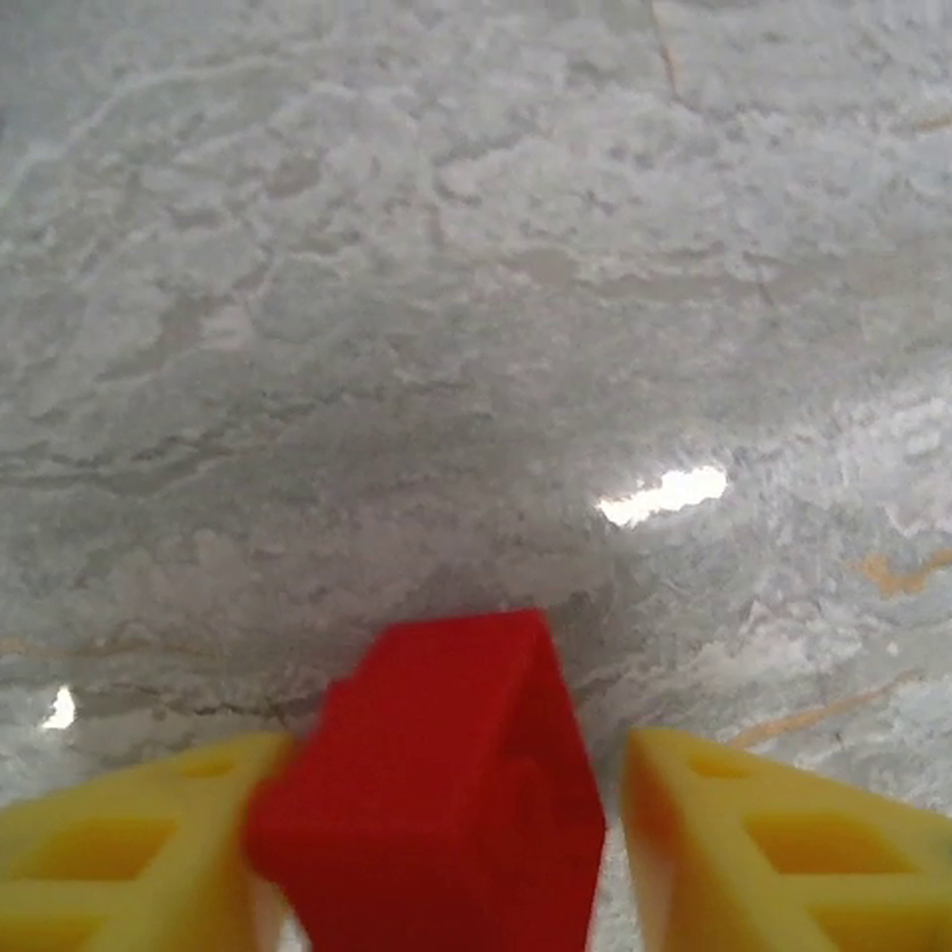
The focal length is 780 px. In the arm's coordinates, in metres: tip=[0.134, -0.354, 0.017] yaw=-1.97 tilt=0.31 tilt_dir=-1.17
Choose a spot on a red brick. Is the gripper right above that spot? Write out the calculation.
Red brick: pixel (429, 804)
Spot straight below the gripper: (458, 770)
Error right in the image ≈ -0.009 m
Error up in the image ≈ 0.017 m (as if seen from straight overhead; perspective puts the point's pixel below the landing spot)
Image right, in the arm's axes = (cos(yaw), sin(yaw)) = (cos(-1.97), sin(-1.97)) = (-0.389, -0.921)
Image up, in the arm's axes = (-sin(yaw), cos(yaw)) = (0.921, -0.389)
Move = error right * image right + error up * image up = -0.009 * (-0.389, -0.921) + 0.017 * (0.921, -0.389) = (0.019, 0.002) m
Goal = tip + move = (0.134, -0.354) + (0.019, 0.002) = (0.153, -0.352) m
Length of the move = sqrt(0.019^2 + 0.002^2) = 0.019 m
Lined up (within 0.02 m)? 0.019 < 0.02, so yes
